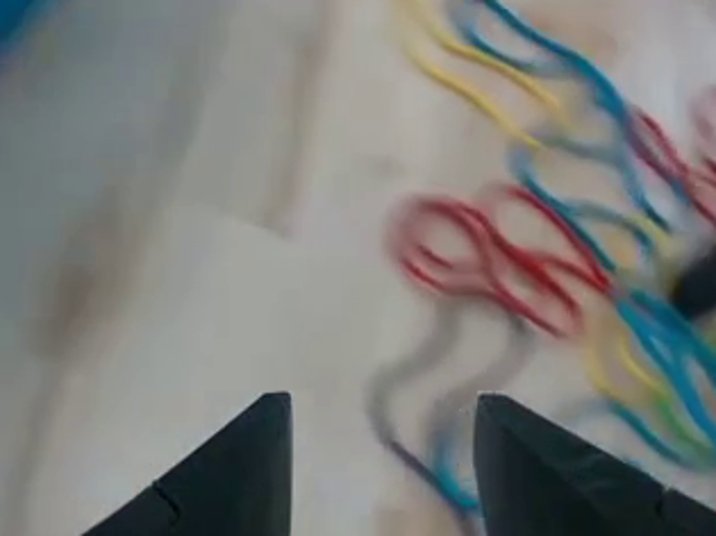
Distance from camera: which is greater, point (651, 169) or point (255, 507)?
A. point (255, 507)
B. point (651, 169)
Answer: B.
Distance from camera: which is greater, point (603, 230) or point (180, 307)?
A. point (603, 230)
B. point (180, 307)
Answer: A.
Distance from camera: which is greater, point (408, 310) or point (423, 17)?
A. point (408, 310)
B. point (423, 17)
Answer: B.
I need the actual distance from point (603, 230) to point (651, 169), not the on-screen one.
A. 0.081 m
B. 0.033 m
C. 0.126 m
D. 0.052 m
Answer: D.
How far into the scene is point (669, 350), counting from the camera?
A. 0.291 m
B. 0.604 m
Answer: A.
